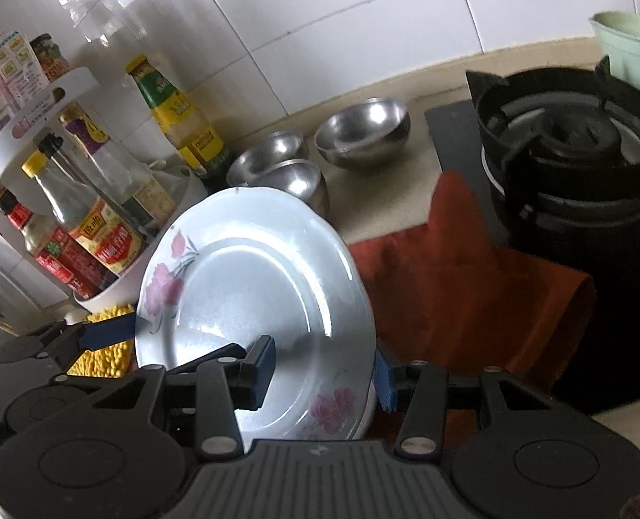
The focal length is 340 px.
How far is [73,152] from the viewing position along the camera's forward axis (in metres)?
0.41

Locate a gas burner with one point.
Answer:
[576, 164]

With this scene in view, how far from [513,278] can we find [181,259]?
19.8 centimetres

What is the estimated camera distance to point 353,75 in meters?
0.45

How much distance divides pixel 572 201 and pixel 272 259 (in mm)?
218

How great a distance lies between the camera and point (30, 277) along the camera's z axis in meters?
0.48

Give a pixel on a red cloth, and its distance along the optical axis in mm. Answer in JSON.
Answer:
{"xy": [466, 296], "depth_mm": 193}

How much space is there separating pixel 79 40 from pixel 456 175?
2.116 feet

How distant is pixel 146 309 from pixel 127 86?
1.631 feet

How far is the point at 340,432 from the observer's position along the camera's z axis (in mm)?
121

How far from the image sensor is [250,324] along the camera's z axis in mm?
164

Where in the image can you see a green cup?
(635, 55)

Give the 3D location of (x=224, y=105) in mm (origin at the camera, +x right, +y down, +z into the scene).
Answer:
(-158, -256, 508)

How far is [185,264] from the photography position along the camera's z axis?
0.19 meters

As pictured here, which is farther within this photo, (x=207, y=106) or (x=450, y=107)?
(x=207, y=106)

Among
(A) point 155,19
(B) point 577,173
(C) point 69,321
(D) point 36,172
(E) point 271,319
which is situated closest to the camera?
(E) point 271,319

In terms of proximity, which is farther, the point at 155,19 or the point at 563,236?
the point at 155,19

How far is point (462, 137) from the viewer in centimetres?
34.1

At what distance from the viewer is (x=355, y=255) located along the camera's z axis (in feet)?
0.99

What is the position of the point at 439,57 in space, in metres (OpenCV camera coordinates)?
(0.173, -0.293, 0.408)
